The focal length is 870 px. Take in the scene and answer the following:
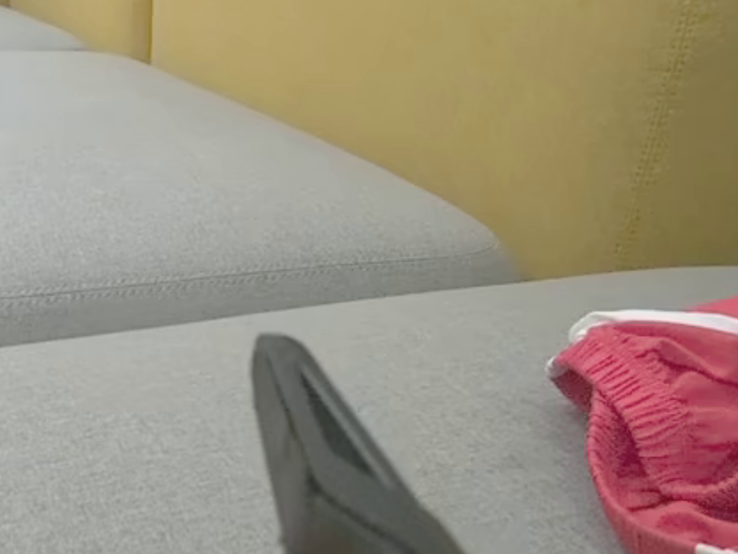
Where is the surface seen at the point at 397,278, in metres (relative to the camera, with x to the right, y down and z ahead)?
(0.019, 0.002, 0.716)

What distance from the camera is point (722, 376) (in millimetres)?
351

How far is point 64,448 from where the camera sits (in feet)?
1.026

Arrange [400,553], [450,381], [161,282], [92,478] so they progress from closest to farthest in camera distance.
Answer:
[400,553]
[92,478]
[450,381]
[161,282]

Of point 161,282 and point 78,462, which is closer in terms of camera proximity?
point 78,462

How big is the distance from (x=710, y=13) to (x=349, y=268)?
0.337 metres

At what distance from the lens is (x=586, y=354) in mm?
359

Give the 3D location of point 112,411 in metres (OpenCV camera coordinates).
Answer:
(-0.103, 0.056, 0.347)

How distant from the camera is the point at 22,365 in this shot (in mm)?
392

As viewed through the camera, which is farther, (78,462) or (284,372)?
(78,462)

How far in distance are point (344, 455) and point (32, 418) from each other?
277mm

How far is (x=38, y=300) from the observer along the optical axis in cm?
56.2

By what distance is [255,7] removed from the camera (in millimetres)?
1282

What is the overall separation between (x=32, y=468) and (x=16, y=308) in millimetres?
285

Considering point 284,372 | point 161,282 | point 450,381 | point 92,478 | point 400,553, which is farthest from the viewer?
point 161,282

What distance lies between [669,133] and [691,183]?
0.047m

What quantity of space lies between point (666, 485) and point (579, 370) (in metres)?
0.053

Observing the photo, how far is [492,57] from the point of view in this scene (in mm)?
905

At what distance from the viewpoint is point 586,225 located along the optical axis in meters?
0.839

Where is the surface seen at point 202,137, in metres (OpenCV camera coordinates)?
(-0.168, -0.147, 0.901)

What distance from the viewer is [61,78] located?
117.1 centimetres

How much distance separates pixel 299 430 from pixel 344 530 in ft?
0.044

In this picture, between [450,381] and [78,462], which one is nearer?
[78,462]
